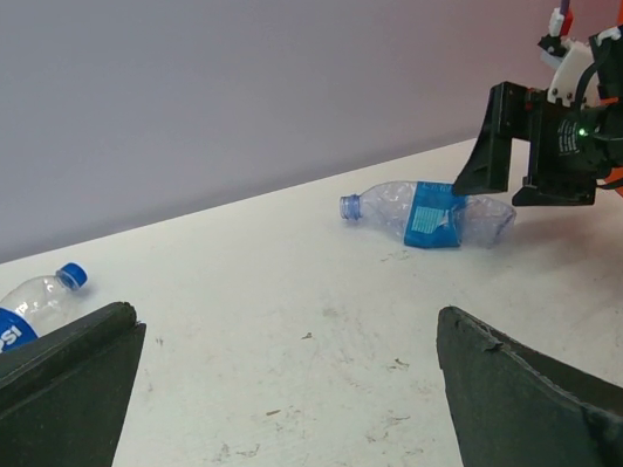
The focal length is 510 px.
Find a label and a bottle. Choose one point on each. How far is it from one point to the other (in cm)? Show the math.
Label: pixel (0, 332), depth: about 48.8 cm
Bottle: pixel (431, 218), depth: about 60.1 cm
Gap across the image: about 46.2 cm
Depth gap = 60.1 - 48.8 = 11.3 cm
Straight-line distance = sqrt(gap across the image^2 + depth gap^2) = sqrt(46.2^2 + 11.3^2) = 47.6 cm
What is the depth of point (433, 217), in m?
0.600
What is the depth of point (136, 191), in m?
0.680
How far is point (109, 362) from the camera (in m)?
0.125
